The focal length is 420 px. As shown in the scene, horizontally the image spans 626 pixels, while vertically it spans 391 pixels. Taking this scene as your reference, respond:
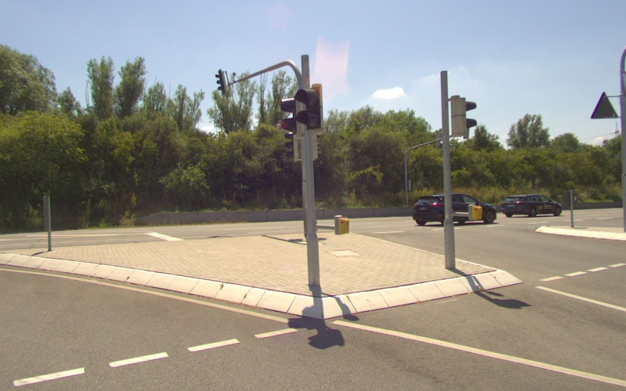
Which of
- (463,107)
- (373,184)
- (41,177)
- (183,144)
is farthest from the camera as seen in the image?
(373,184)

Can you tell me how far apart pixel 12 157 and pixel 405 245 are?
23380 mm

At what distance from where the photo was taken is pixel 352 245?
10.2 m

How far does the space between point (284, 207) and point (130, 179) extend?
11733 mm

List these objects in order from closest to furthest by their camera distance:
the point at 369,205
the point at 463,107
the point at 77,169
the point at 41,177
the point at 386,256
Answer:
the point at 463,107, the point at 386,256, the point at 41,177, the point at 77,169, the point at 369,205

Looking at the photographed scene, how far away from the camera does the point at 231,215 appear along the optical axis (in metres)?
30.0

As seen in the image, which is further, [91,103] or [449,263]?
[91,103]

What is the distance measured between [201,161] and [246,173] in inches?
144

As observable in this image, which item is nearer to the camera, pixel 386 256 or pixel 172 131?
pixel 386 256

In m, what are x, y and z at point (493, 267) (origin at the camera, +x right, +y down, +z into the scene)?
(3.39, 1.31, 8.31)

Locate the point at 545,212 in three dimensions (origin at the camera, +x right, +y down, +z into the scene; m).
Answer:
(15.08, 1.05, 28.83)

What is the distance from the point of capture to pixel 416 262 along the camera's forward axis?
799 centimetres

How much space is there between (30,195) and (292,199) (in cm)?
1834

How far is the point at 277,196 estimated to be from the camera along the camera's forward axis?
35.1 meters

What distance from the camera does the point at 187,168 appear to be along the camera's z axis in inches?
1216

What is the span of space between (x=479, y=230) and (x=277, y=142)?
21846 millimetres

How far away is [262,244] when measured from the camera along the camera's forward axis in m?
10.6

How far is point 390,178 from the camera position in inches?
1764

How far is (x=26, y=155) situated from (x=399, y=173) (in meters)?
31.8

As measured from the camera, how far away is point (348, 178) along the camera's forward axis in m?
38.7

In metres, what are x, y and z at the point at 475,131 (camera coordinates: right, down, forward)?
(20.73, -8.05, 55.83)

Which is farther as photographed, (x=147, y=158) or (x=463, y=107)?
(x=147, y=158)

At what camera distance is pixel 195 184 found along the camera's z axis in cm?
3047
